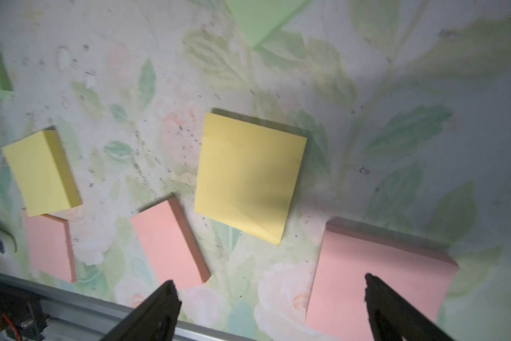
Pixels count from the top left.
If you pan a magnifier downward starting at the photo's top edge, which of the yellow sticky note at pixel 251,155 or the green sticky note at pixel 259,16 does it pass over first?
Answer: the green sticky note
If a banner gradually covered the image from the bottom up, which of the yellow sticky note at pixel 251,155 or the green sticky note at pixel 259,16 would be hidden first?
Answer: the yellow sticky note
